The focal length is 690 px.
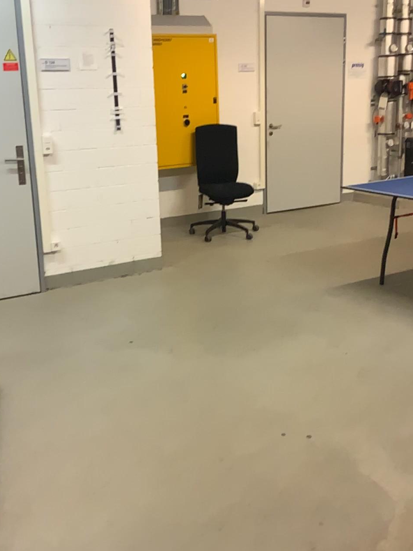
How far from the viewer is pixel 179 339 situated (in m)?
4.25

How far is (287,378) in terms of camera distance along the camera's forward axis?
3637mm

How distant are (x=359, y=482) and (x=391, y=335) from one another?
160 centimetres

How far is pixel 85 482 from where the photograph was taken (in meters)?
2.77

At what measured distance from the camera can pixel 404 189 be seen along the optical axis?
15.8 ft

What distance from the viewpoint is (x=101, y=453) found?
2.98m

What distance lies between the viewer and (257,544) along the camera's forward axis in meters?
2.38

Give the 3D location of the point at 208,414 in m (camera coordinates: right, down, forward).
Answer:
(0.01, 0.65, 3.29)

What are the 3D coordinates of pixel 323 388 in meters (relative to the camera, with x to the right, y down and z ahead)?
(0.59, 0.57, 3.51)

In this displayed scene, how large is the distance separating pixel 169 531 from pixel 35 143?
3.26 meters

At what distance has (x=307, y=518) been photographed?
8.21ft

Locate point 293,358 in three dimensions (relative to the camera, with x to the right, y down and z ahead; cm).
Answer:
(49, 46, 388)

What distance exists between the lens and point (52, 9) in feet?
16.2

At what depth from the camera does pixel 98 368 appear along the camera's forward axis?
385cm
